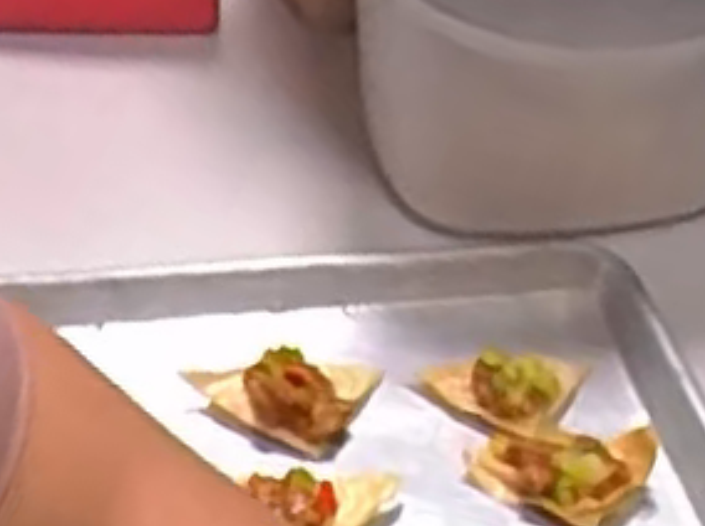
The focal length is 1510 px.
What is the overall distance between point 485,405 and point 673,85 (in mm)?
173

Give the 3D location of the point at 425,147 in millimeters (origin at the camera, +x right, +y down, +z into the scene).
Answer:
(37, -59, 769)

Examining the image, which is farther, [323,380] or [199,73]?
[199,73]

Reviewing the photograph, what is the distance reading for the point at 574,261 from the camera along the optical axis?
2.435ft

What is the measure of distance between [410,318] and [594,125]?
127mm

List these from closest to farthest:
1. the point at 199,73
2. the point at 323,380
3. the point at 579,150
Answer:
the point at 323,380 → the point at 579,150 → the point at 199,73

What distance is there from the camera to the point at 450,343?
0.736 meters

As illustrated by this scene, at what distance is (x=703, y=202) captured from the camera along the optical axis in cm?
78.4

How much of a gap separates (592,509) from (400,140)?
239 mm

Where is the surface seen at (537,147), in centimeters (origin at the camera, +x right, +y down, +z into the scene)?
(9.0, -5.6, 73.8)

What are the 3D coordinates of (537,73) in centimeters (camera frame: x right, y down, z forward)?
(8.5, -8.8, 70.0)

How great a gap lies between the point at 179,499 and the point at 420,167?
50.0 cm

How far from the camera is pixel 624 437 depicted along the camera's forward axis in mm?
649

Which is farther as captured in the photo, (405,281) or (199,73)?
(199,73)

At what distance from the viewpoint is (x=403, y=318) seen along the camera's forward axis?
0.733 meters

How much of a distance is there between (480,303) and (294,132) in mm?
197

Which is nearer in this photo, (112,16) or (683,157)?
(683,157)

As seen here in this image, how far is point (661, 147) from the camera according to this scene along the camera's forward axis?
722 millimetres

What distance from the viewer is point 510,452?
0.640 m

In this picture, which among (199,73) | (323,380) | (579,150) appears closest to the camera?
(323,380)

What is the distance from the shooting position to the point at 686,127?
0.720 meters

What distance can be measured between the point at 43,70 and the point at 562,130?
35.3 centimetres

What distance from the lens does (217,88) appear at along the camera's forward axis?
2.945 feet
